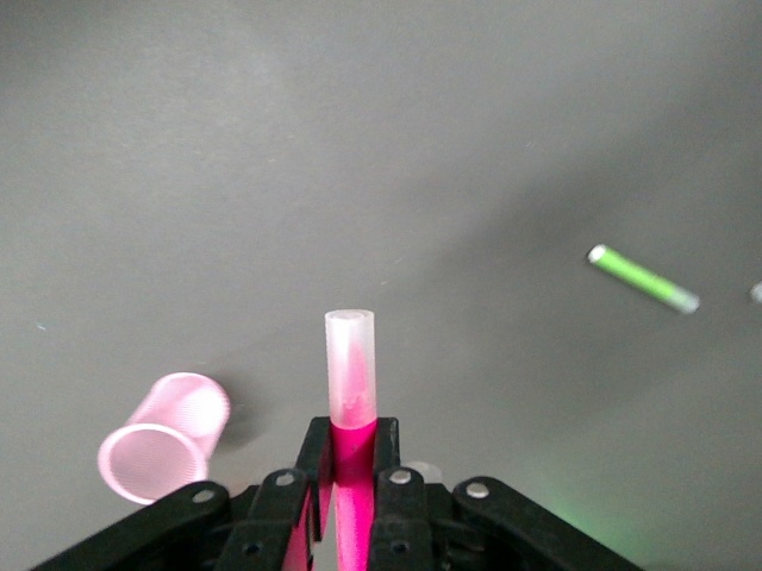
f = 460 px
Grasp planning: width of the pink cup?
9.2 centimetres

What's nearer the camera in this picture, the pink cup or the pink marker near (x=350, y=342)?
the pink marker

